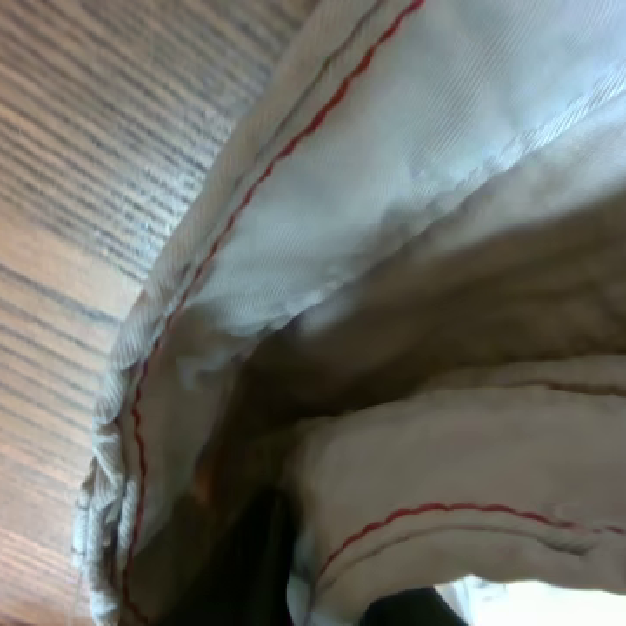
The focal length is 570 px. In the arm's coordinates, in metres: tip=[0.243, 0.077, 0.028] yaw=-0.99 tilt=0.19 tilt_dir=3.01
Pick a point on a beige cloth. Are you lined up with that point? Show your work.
Beige cloth: pixel (536, 188)
Going straight down, the gripper lands at: (329, 402)
Offset right in the image ≈ 0.033 m
Offset up in the image ≈ 0.045 m
Image right, in the arm's axes = (cos(yaw), sin(yaw)) = (cos(-0.99), sin(-0.99)) = (0.549, -0.836)
Image up, in the arm's axes = (-sin(yaw), cos(yaw)) = (0.836, 0.549)
Move = offset right * image right + offset up * image up = 0.033 * (0.549, -0.836) + 0.045 * (0.836, 0.549) = (0.056, -0.003) m
New position = tip + move = (0.243, 0.077) + (0.056, -0.003) = (0.299, 0.074) m
Length of the move = sqrt(0.056^2 + (-0.003)^2) = 0.056 m
Lined up (within 0.02 m)? 0.056 >= 0.02, so no
